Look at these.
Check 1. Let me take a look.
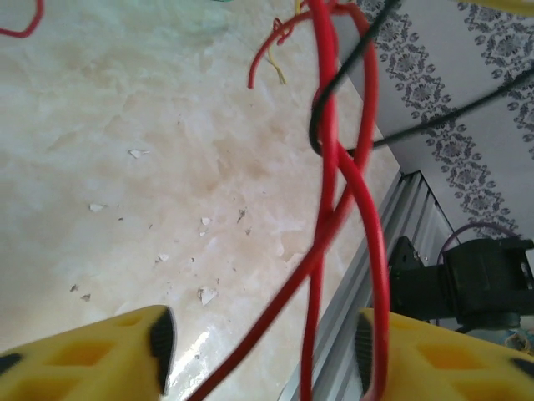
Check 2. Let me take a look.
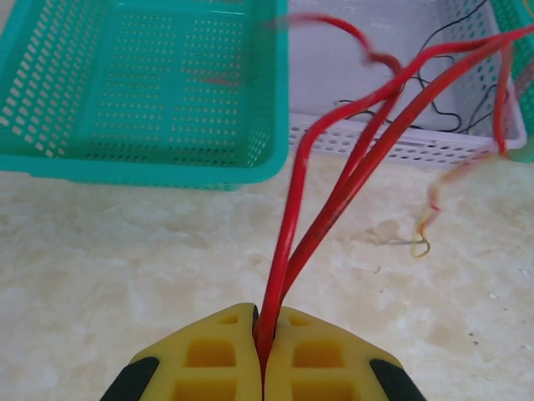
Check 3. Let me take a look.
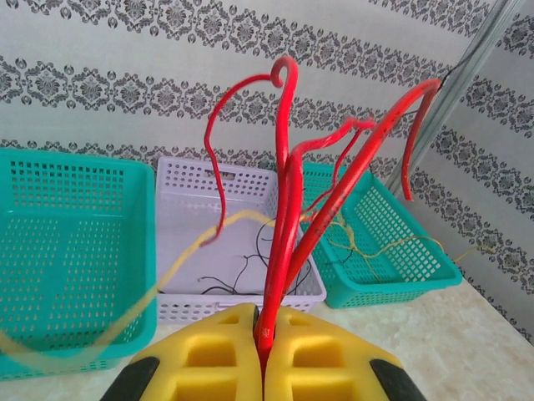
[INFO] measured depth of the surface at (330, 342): 7 centimeters.
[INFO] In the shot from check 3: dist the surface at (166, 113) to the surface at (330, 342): 60 centimeters.
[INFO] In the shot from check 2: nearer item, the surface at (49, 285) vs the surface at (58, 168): The surface at (58, 168).
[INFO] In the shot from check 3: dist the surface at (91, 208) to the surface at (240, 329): 59 centimeters.
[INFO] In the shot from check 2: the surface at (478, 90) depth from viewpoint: 39 centimeters.
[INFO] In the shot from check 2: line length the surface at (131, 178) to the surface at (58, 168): 6 centimeters.
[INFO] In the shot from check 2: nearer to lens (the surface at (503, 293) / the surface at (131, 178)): The surface at (131, 178).
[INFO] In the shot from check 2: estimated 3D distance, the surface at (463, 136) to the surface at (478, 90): 12 centimeters.
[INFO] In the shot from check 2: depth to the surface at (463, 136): 32 centimeters.
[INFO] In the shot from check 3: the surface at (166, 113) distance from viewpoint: 60 centimeters.
